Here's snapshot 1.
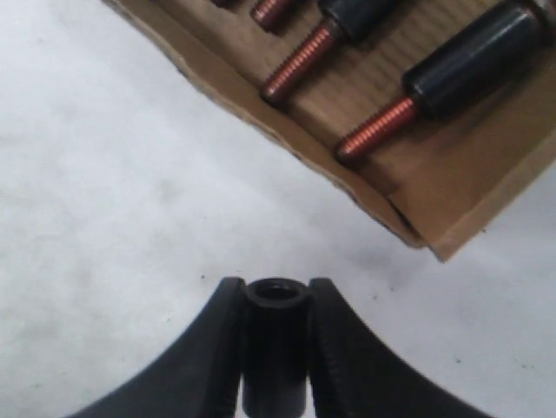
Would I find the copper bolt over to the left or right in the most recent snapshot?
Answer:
right
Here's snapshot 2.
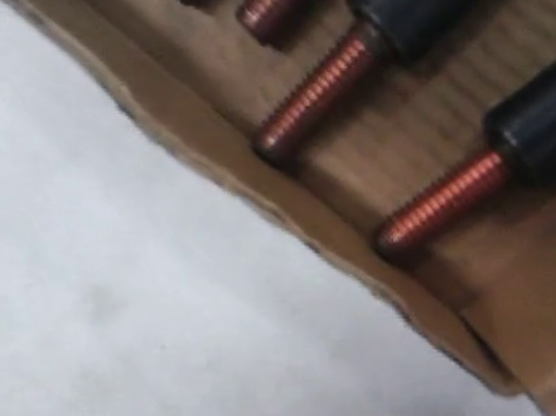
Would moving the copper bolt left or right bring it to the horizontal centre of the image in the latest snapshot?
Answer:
left
